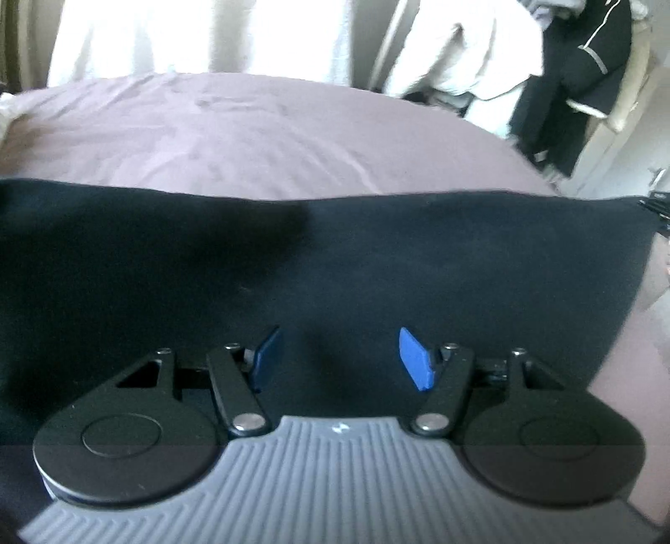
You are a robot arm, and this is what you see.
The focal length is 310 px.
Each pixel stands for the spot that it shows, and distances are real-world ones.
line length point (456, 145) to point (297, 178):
14.6 in
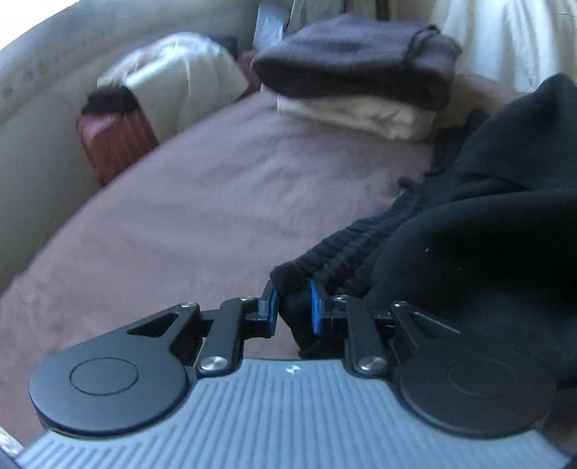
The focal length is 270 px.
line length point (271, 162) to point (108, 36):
23.8 in
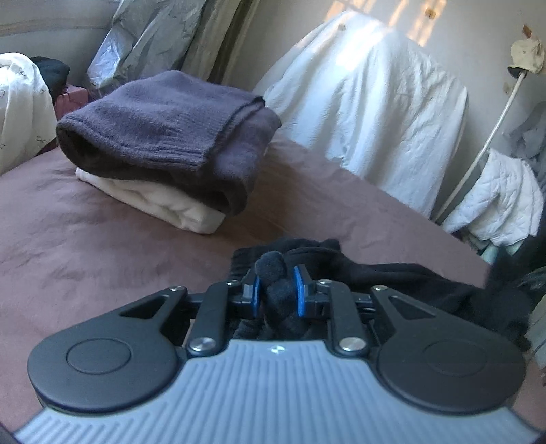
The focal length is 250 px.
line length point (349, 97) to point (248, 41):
23.2 in
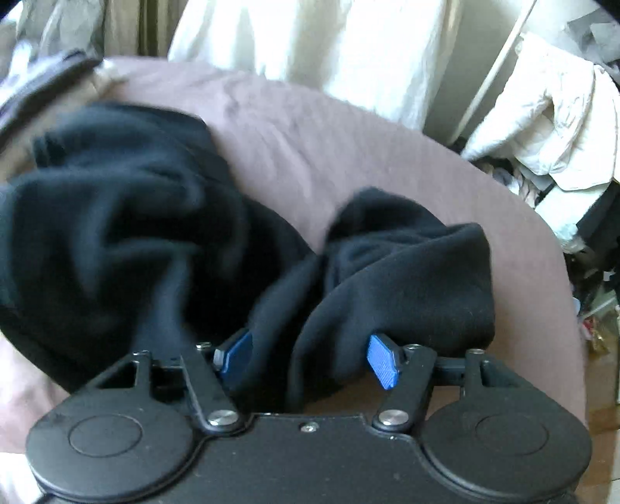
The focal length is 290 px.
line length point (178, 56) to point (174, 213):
37.2 in
